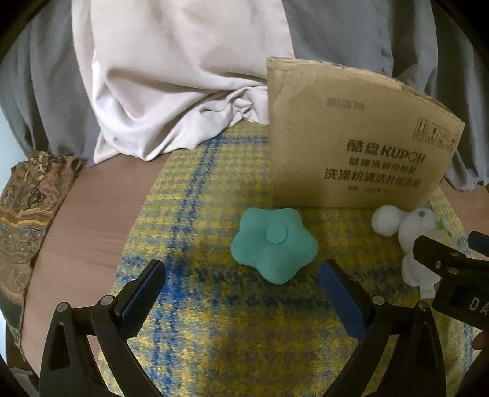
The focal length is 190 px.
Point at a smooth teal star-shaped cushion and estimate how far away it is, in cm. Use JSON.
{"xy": [273, 243], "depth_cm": 16.1}
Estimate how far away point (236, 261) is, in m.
0.18
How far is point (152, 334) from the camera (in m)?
0.13
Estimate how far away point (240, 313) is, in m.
0.14
